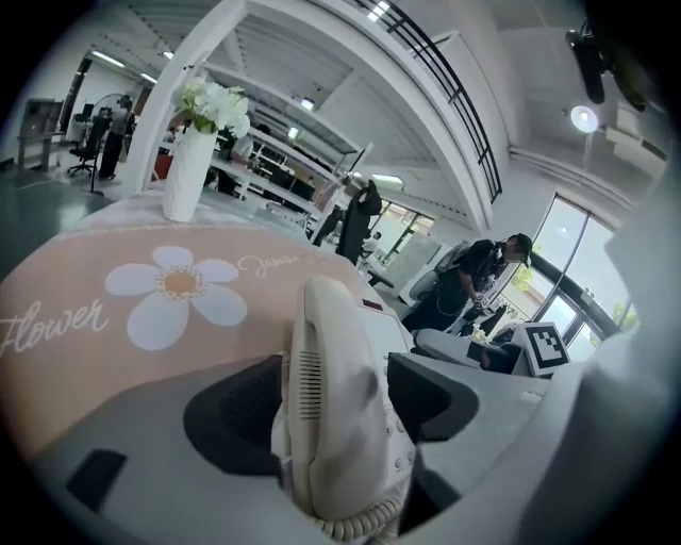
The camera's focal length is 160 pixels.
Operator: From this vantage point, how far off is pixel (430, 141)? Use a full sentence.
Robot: The estimated depth of pixel (430, 141) from the camera is 1.55 m.
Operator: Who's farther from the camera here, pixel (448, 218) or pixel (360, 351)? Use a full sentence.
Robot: Of pixel (448, 218) and pixel (360, 351), the one sitting further away is pixel (448, 218).
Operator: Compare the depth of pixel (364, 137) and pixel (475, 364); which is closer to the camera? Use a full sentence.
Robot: Out of pixel (364, 137) and pixel (475, 364), closest to the camera is pixel (475, 364).
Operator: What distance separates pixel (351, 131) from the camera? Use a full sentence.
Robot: Measured from the camera, pixel (351, 131) is 2.88 m away.
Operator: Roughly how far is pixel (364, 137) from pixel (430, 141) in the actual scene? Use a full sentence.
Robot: Measured point to point, pixel (364, 137) and pixel (430, 141) are 1.94 m apart.
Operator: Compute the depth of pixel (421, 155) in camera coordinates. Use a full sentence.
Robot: The depth of pixel (421, 155) is 2.38 m.
